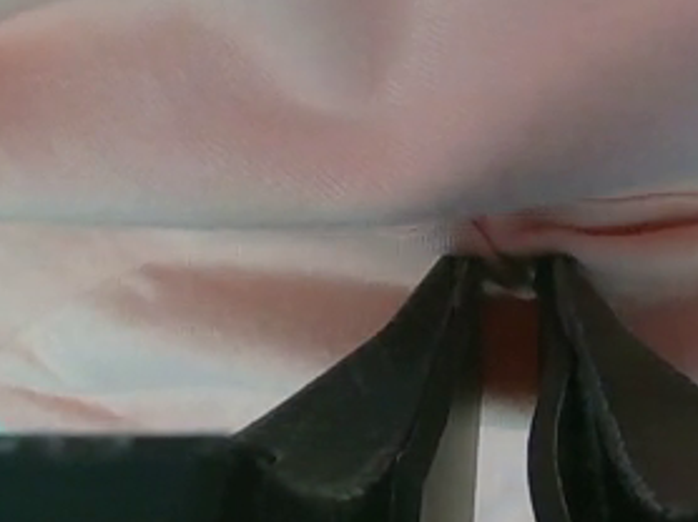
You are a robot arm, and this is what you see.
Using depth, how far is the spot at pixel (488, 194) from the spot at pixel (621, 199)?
19 mm

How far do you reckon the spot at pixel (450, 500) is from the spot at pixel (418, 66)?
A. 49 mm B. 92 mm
A

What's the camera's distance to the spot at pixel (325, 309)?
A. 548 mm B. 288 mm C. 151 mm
C

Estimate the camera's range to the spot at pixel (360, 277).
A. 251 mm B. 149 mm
B

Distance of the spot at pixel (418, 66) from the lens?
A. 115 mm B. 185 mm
A

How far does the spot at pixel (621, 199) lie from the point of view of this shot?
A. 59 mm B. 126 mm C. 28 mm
B

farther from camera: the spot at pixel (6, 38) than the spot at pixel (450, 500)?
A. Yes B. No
A

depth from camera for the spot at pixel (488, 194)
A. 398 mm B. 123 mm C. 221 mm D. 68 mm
B

